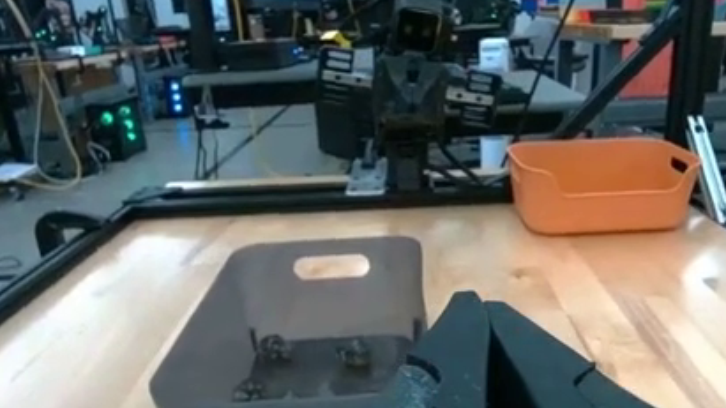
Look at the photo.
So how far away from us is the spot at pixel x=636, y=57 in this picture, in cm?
The camera sees the spot at pixel x=636, y=57 at a depth of 70.4 centimetres.
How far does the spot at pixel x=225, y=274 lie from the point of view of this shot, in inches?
The distance between the lens and the spot at pixel x=225, y=274 is 16.1 inches.
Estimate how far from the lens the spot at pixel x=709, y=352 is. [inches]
The depth of the spot at pixel x=709, y=352 is 15.3 inches.
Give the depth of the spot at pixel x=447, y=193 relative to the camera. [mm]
The distance from the camera to the spot at pixel x=447, y=193 is 759 millimetres.
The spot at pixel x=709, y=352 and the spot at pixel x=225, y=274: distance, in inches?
The distance from the spot at pixel x=709, y=352 to the spot at pixel x=225, y=274 is 13.9 inches.
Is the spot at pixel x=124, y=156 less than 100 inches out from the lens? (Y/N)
N.
